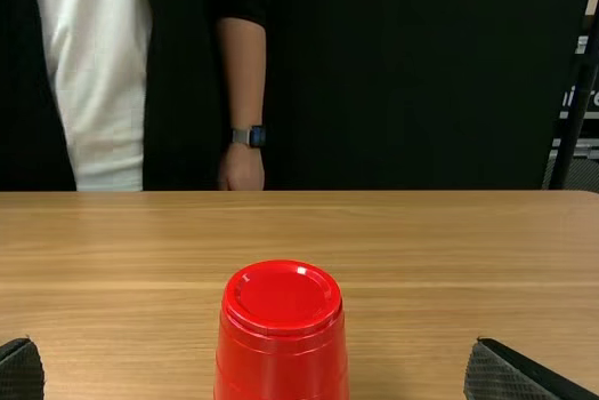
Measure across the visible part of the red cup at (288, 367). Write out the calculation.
Physical size ≈ 6.8 cm
Endpoints: (216, 367), (346, 367)
Size in the image = 346 − 216 = 130 px
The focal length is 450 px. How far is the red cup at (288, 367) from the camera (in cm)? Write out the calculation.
Depth = focal length × physical size / size in the image = 450 × 6.8 / 130 = 23.5 cm
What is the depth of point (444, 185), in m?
0.91
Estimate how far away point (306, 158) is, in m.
0.86
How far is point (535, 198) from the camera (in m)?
0.60
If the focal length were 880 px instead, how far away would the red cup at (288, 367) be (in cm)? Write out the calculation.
Depth = focal length × physical size / size in the image = 880 × 6.8 / 130 = 46.0 cm
